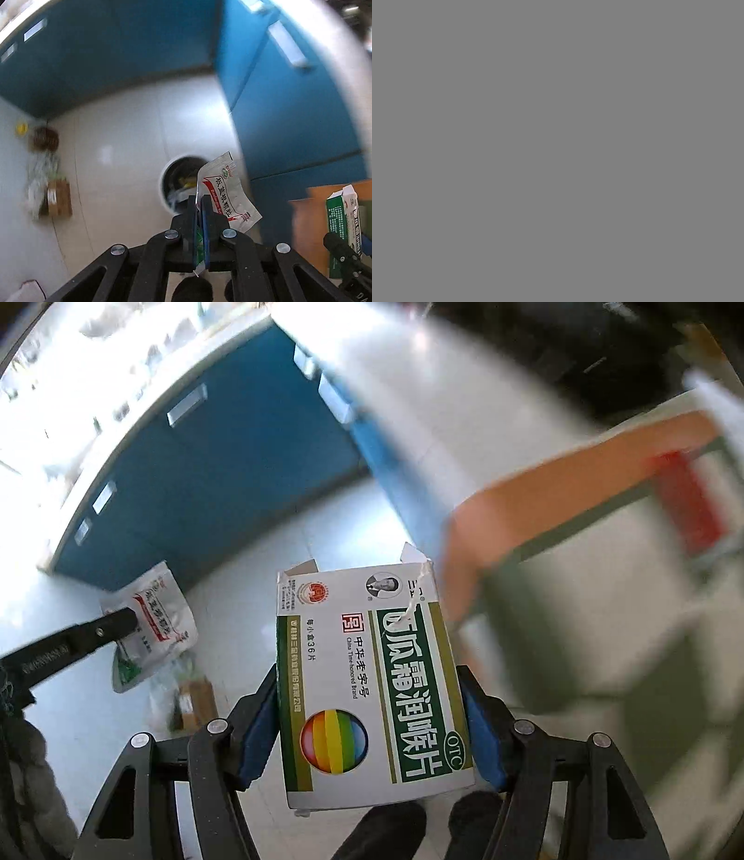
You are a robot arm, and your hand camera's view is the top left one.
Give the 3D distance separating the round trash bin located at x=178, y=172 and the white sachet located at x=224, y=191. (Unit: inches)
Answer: Close to 24.3 inches.
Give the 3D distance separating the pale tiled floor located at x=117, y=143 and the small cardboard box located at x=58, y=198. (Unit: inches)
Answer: Close to 19.3 inches.
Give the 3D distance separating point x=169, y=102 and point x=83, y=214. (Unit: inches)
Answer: Close to 33.4 inches.
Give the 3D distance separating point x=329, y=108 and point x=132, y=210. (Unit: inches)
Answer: Close to 36.1 inches.
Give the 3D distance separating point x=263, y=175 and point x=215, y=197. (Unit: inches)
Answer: Close to 20.1 inches.
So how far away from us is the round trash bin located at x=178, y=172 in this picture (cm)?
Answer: 74.2 centimetres.
